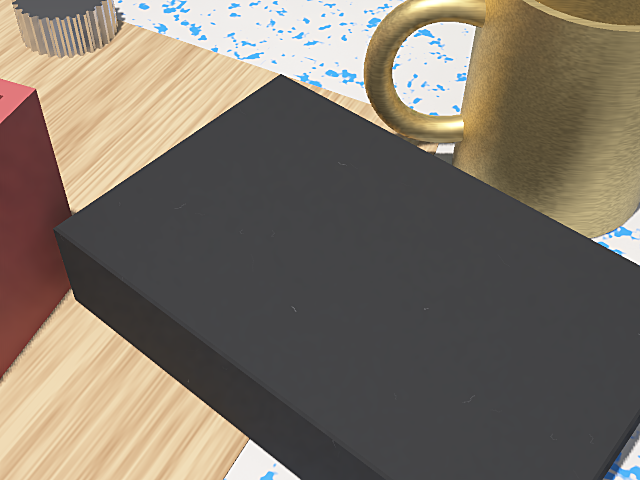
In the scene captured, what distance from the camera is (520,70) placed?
0.258 metres

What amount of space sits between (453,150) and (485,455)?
156 millimetres

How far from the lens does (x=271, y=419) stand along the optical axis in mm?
223

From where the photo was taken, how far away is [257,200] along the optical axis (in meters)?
0.259

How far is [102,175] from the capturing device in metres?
0.317

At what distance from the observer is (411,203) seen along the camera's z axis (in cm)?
25.9

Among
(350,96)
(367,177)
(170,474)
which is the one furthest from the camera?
(350,96)

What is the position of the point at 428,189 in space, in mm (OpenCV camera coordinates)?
(34, -16, 264)

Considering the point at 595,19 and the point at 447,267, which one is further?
the point at 595,19

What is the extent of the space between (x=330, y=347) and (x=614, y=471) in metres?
0.091

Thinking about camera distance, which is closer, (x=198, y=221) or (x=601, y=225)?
(x=198, y=221)

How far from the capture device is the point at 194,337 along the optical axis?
0.742 ft

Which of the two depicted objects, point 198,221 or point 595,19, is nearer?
point 198,221

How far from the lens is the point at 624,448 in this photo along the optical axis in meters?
0.244

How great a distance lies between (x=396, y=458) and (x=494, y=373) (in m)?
0.036

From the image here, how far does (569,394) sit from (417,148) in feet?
0.324

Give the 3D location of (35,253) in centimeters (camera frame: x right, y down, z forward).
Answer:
(-8.6, 0.4, 25.4)

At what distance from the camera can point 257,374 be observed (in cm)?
21.6

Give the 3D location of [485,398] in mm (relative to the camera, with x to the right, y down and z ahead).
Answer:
(42, 40, 213)

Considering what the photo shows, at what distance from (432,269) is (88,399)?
0.109 m

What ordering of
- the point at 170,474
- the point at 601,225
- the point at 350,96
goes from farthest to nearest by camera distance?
the point at 350,96 → the point at 601,225 → the point at 170,474

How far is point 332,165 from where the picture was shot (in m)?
0.270

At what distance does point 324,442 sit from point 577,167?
128 millimetres
